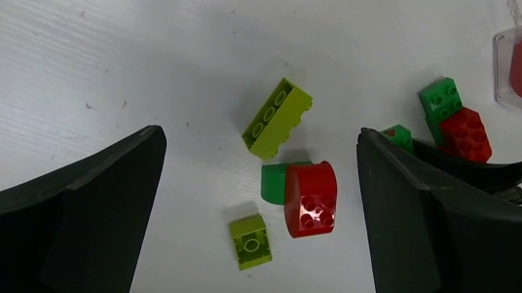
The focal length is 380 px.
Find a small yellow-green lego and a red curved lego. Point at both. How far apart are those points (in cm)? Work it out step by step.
Small yellow-green lego: pixel (251, 239), depth: about 34.3 cm
Red curved lego: pixel (309, 198), depth: about 29.6 cm
Gap across the image: about 6.9 cm
Depth gap = 34.3 - 29.6 = 4.7 cm
Total distance = sqrt(gap across the image^2 + depth gap^2) = sqrt(6.9^2 + 4.7^2) = 8.3 cm
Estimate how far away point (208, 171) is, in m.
0.330
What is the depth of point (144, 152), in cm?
12.8
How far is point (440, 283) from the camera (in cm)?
7.0
